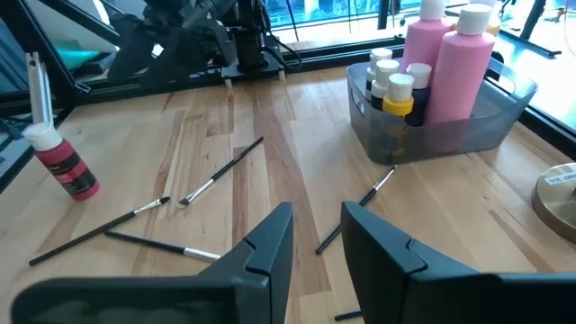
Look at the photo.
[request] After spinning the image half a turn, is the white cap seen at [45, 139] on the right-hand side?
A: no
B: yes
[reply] B
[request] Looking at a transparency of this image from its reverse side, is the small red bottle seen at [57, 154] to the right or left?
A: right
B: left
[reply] A
